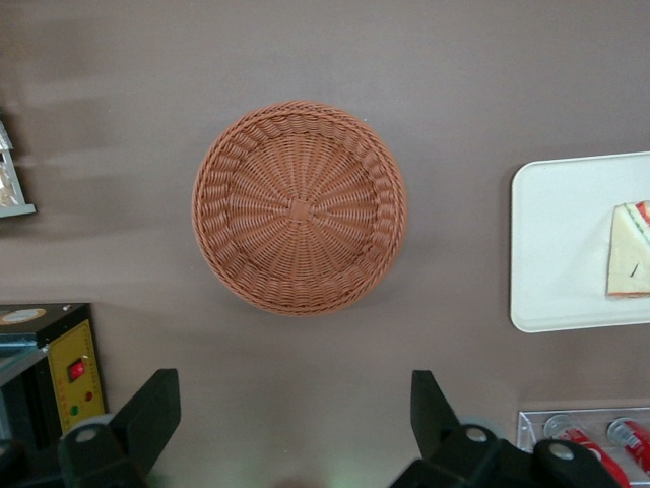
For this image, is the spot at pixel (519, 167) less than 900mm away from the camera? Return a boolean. true
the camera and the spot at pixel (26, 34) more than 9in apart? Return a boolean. true
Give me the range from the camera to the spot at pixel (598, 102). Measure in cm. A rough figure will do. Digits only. 56
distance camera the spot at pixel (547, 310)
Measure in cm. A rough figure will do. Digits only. 62
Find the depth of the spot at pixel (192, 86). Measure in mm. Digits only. 555
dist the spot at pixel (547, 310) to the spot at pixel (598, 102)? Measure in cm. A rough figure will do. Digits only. 31
